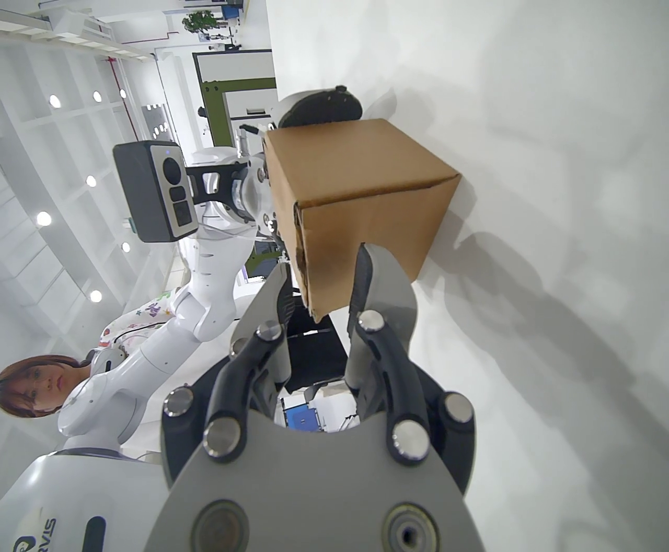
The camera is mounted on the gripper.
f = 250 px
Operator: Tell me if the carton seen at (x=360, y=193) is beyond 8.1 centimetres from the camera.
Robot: yep
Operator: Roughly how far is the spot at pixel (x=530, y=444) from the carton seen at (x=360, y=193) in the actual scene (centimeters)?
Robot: roughly 14.2 centimetres
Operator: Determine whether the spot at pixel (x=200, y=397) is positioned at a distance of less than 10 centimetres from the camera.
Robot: yep
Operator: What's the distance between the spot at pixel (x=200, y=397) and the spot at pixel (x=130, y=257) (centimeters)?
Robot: roughly 724.3 centimetres
